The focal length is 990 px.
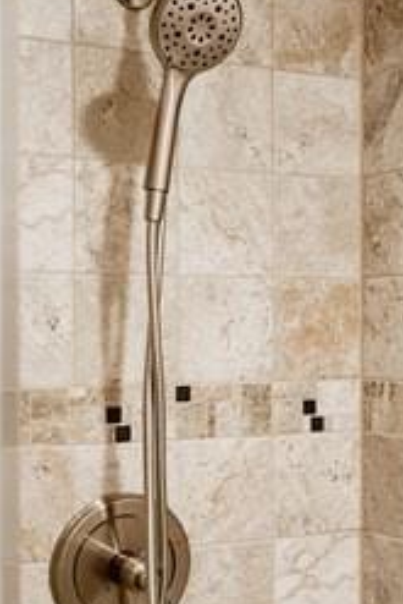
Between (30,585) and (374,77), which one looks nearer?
(30,585)

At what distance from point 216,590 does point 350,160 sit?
2.40 feet

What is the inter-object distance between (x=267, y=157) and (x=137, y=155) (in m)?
0.23

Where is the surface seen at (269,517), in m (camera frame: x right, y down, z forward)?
(0.11, 0.34, 1.58)

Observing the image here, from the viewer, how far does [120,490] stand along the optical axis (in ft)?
4.74

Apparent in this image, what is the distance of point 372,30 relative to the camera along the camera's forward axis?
1.65 m

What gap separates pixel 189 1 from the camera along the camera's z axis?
4.13ft

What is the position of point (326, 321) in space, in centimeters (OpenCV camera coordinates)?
(20, 3, 163)

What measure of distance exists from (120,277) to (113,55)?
324 millimetres

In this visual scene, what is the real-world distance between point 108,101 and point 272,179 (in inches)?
11.7

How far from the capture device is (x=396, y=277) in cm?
158

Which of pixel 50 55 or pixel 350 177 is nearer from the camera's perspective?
pixel 50 55

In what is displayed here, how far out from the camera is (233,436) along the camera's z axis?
1544 millimetres

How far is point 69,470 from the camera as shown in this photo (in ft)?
4.62

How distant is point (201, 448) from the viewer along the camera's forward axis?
4.97 ft

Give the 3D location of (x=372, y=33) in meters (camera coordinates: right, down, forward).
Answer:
(0.28, -0.44, 1.65)

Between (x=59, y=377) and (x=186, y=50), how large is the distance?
0.48 m

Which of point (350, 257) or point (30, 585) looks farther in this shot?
point (350, 257)

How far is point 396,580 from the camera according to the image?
5.17ft

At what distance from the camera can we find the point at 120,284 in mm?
1454

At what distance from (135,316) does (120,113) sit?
30 centimetres
